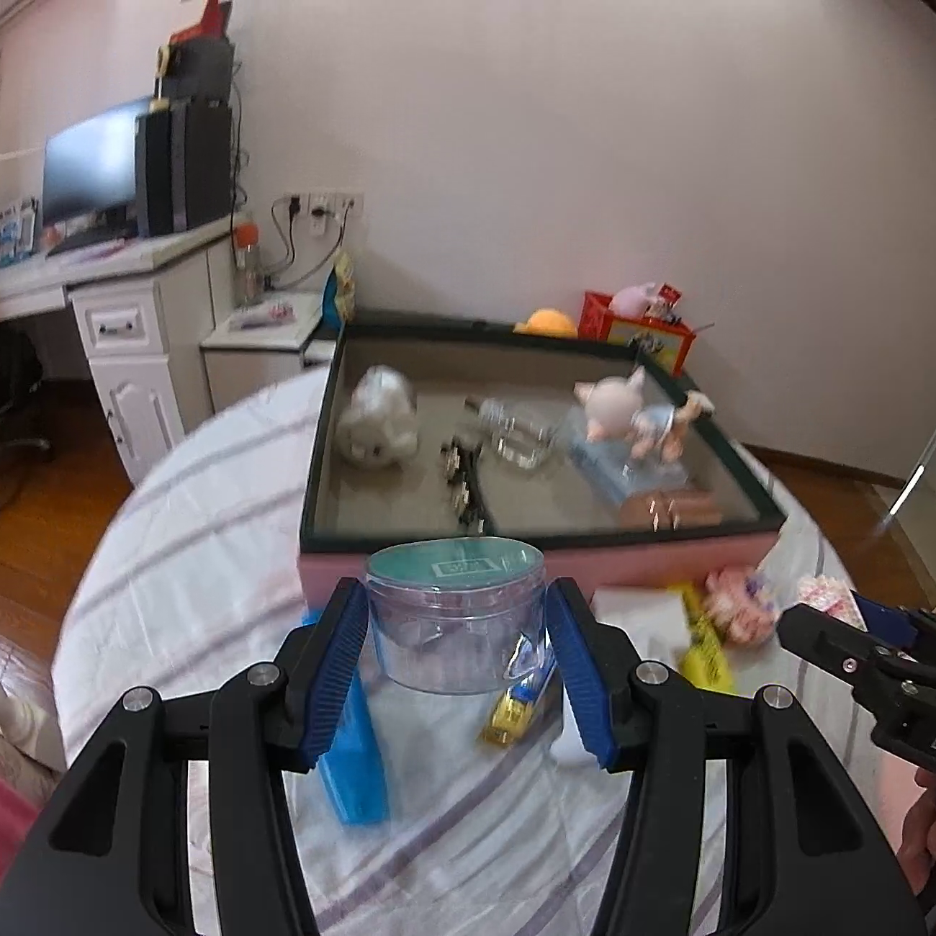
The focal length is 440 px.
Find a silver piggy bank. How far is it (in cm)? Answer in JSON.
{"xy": [377, 425], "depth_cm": 26.5}
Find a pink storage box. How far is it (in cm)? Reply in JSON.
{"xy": [655, 561], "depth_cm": 21.2}
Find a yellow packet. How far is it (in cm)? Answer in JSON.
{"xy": [705, 649], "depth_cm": 19.9}
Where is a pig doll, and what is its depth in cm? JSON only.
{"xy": [629, 418], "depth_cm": 27.0}
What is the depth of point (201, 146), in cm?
77.4
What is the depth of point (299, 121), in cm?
94.4
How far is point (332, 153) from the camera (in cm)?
102.4
